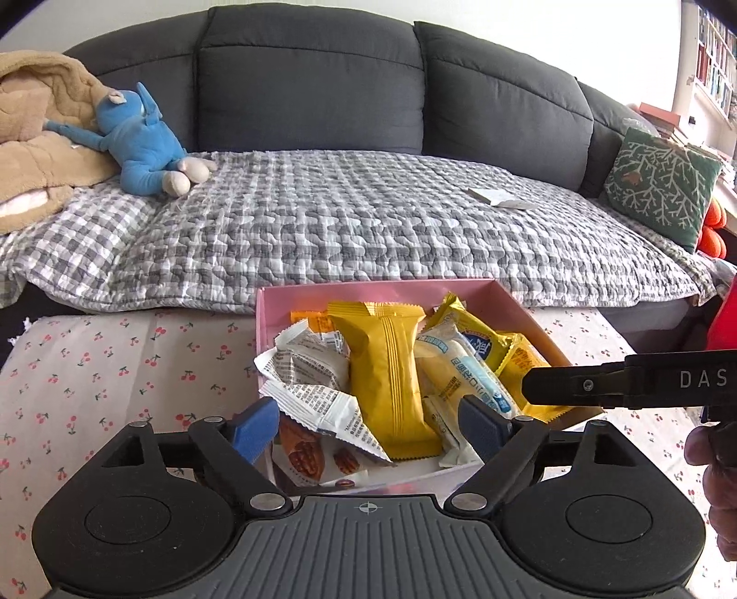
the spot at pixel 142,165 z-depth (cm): 46.3
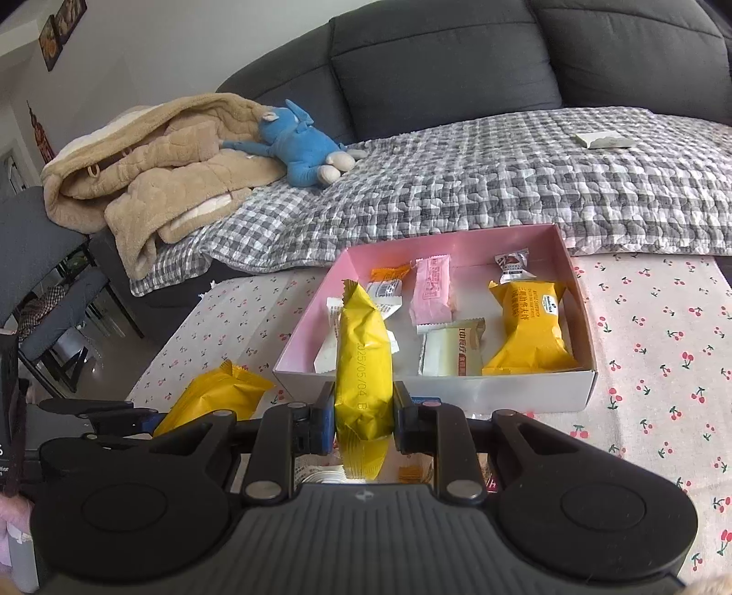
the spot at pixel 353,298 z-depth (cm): 14.5
